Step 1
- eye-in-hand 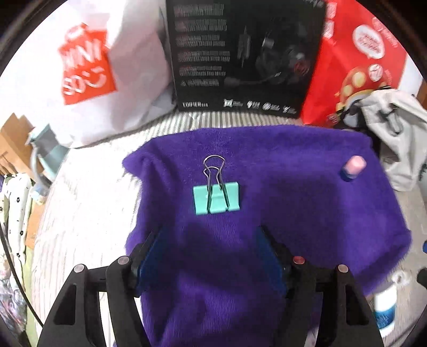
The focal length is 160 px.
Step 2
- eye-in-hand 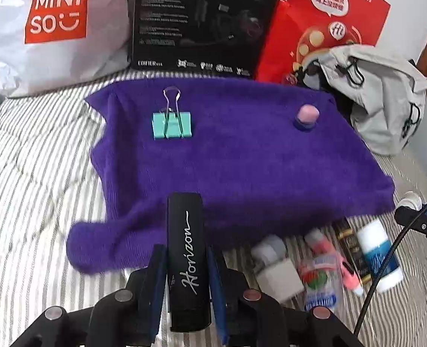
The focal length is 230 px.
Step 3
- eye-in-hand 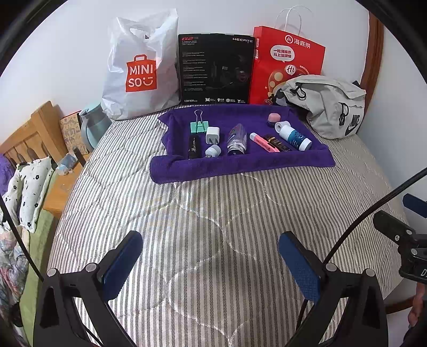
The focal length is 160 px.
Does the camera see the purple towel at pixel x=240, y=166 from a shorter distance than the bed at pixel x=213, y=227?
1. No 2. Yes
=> 1
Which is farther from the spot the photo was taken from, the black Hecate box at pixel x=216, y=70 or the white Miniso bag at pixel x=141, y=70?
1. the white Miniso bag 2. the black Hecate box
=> 2
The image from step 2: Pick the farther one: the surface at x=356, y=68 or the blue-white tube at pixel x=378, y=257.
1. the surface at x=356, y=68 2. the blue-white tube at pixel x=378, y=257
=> 1
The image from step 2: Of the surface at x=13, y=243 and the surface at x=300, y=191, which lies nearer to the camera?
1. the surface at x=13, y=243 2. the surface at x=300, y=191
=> 1
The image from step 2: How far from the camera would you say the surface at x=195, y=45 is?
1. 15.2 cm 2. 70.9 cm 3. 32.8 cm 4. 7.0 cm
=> 3
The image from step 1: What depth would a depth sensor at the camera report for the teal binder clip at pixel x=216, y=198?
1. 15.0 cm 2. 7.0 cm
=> 1
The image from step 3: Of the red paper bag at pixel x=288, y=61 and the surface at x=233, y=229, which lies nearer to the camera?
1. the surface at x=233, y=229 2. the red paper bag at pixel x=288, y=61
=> 1
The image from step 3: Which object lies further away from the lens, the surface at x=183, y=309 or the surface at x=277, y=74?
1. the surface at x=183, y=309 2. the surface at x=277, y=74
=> 2
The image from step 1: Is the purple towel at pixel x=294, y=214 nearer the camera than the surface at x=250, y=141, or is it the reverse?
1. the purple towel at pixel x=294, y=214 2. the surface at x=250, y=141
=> 1
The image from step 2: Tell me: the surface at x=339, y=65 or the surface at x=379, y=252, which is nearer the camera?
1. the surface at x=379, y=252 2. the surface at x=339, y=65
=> 1
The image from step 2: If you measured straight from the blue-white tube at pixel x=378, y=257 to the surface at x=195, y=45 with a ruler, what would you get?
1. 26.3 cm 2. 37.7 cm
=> 2
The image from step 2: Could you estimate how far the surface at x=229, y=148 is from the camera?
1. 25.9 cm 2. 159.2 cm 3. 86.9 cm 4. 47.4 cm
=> 1
